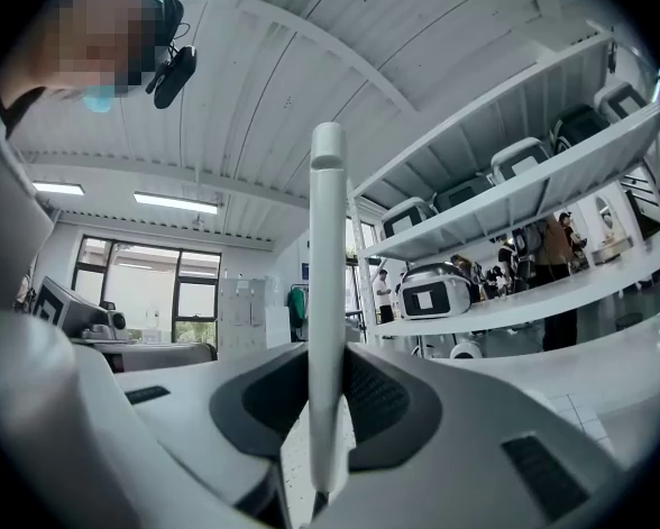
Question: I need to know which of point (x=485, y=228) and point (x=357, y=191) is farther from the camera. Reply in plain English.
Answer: Probably point (x=357, y=191).

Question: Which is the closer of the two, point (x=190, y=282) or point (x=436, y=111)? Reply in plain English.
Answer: Point (x=436, y=111).

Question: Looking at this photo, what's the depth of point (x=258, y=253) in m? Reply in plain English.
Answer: It's roughly 3.66 m from the lens.

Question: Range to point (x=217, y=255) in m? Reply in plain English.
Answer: Around 3.34 m.

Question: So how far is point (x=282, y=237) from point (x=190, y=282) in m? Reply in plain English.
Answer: Estimated: 2.17 m.

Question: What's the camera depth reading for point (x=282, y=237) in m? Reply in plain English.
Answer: I'd say 3.48 m.

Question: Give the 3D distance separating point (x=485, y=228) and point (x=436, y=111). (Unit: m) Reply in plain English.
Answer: I get 1.20 m.

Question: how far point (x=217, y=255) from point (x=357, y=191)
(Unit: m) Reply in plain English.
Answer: Roughly 3.56 m.

